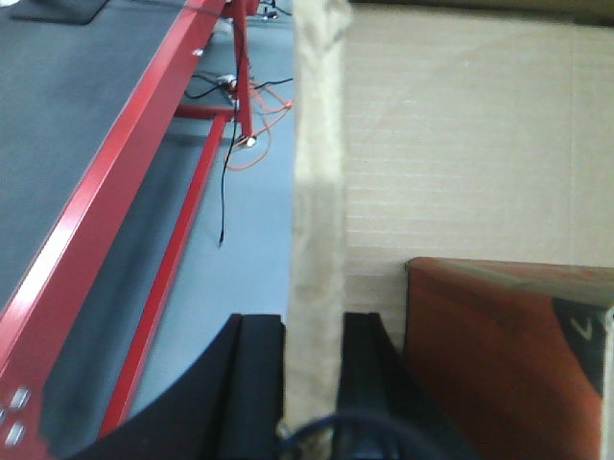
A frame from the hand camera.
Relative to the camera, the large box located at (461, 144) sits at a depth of 26.8 centimetres.
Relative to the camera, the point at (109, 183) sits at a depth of 70.4 centimetres.
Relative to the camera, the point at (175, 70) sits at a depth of 92.0 centimetres.
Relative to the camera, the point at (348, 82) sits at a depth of 26.8 centimetres.
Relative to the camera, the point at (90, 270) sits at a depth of 68.6 centimetres.
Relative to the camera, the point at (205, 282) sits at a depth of 116.2 centimetres.
